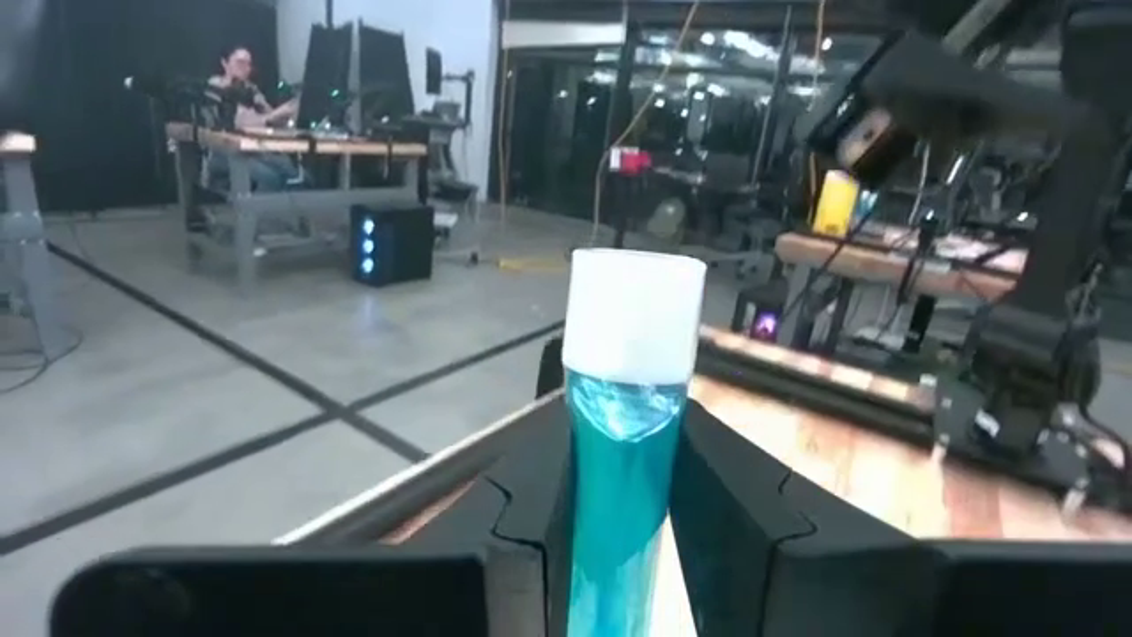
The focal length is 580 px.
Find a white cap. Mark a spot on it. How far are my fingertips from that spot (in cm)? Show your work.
Where the fingertips would meet: pixel (622, 424), depth: about 11.0 cm
White cap: pixel (630, 338), depth: about 8.8 cm
Ahead = object depth - fingertip depth = 8.8 - 11.0 = -2.2 cm
Right of the fingertips: about -0.1 cm
Down from the fingertips: about -1.7 cm
Total distance = sqrt(ahead^2 + right^2 + down^2) = sqrt((-2.2)^2 + (-0.1)^2 + (-1.7)^2) = 2.8 cm
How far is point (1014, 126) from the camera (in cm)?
22.1
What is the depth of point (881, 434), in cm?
60.3
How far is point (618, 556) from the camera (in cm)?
9.6
